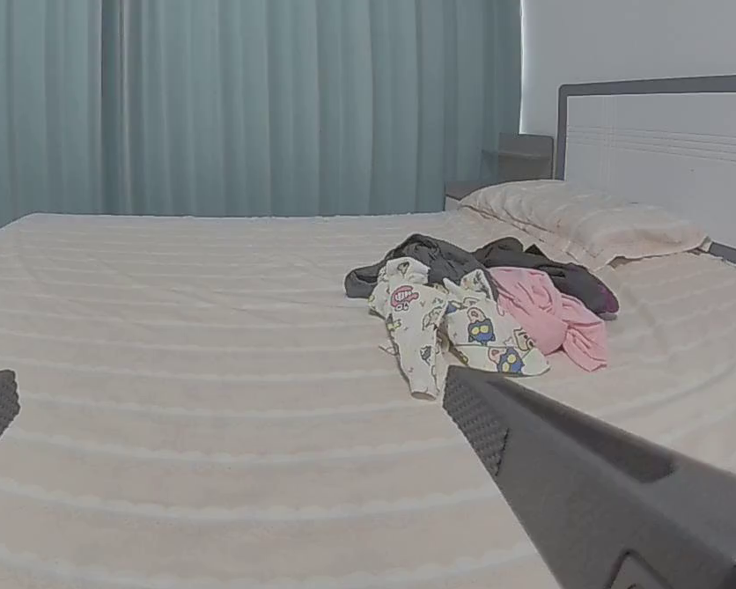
Is the separation between the spot at pixel (92, 217) and the camera under 2 m? Yes or no? Yes
Please report the distance between the lens and the spot at pixel (554, 80). 1.728 m
What's the z-distance of the spot at pixel (146, 331) from the camera? 0.682 m
The spot at pixel (496, 509) is less than 1 m from camera, true? Yes or no? Yes
does the spot at pixel (247, 507) exceed 0.6 m in distance from the camera
Yes or no? No
